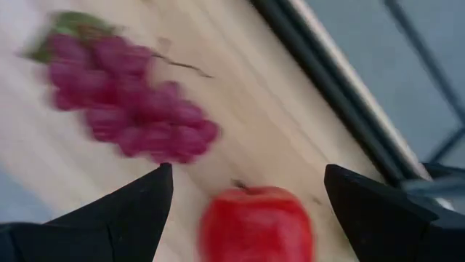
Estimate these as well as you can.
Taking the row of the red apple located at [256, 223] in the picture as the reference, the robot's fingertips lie above it.
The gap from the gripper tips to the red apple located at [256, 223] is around 0.048 meters.
